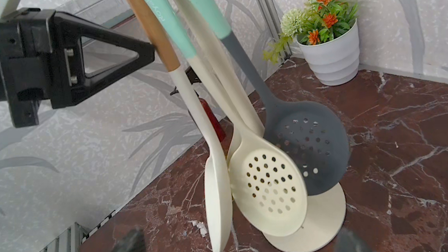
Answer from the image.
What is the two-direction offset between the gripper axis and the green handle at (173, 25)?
left by 5.7cm; up by 3.3cm
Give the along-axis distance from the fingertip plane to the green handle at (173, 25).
16.2cm
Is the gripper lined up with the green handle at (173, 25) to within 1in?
no
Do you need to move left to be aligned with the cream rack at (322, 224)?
no
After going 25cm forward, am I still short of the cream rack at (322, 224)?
no
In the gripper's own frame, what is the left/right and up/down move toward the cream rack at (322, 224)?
right by 11.8cm; down by 24.0cm
